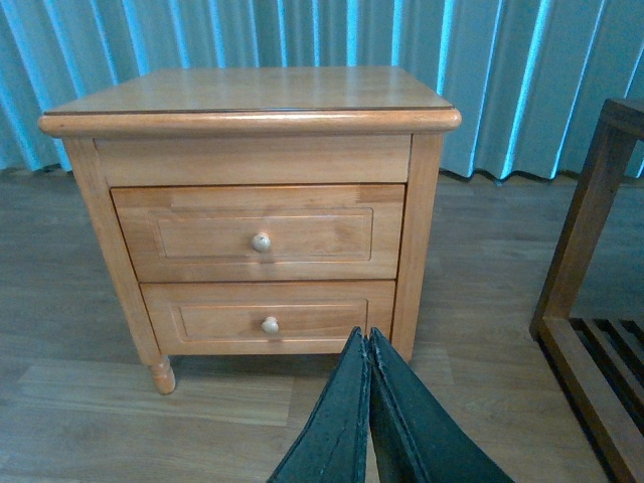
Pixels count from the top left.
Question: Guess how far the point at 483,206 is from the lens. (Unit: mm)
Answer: roughly 1330 millimeters

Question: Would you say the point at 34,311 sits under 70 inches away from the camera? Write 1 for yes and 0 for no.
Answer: 1

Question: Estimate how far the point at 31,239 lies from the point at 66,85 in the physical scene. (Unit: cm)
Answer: roughly 63.1 centimeters

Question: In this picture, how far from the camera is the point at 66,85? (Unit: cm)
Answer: roughly 145.0 centimeters

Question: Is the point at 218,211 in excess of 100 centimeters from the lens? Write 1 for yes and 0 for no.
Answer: 0

